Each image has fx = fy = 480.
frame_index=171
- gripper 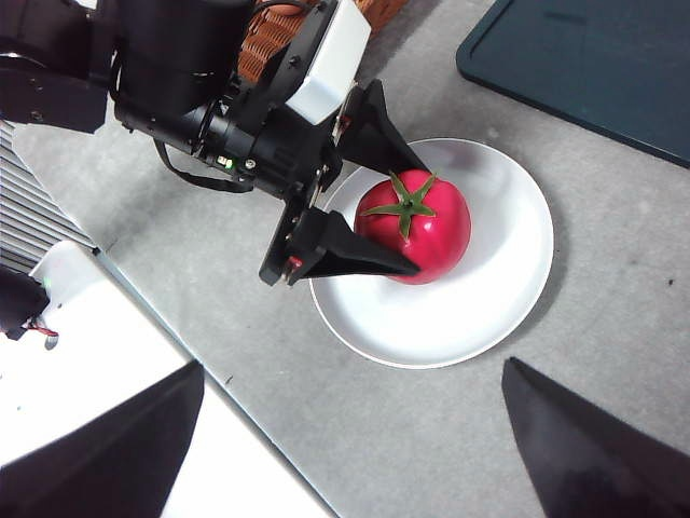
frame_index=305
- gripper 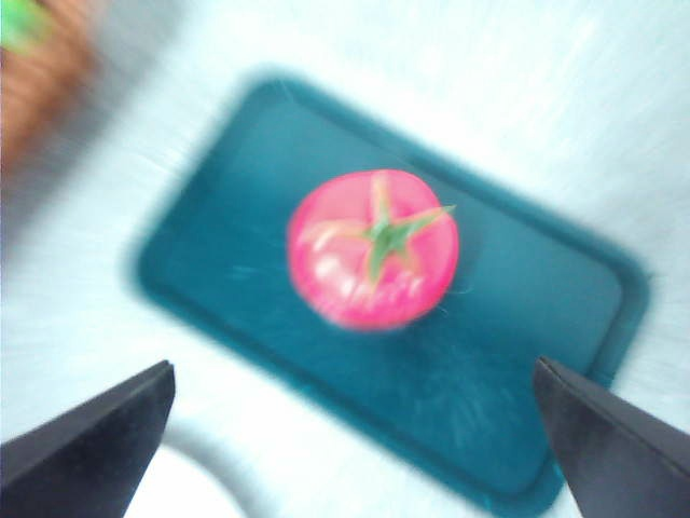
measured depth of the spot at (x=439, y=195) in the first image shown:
31.1 cm
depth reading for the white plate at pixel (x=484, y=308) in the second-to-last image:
34.3 cm
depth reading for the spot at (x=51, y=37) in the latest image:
23.7 cm
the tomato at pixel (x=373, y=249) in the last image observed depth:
20.7 cm
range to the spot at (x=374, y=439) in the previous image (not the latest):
34.2 cm
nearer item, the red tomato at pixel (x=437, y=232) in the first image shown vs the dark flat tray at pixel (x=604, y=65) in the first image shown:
The red tomato
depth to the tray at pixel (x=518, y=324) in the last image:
26.4 cm
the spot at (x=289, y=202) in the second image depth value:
28.3 cm
